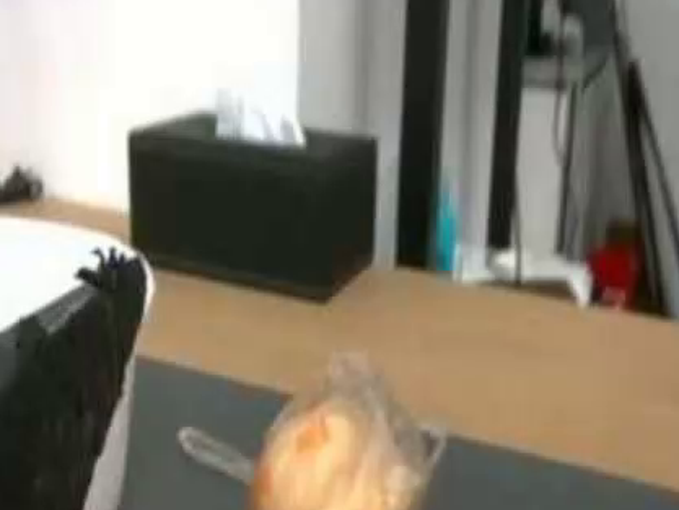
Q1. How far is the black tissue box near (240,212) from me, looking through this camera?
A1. about 699 mm

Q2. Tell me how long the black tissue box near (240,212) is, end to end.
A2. about 225 mm

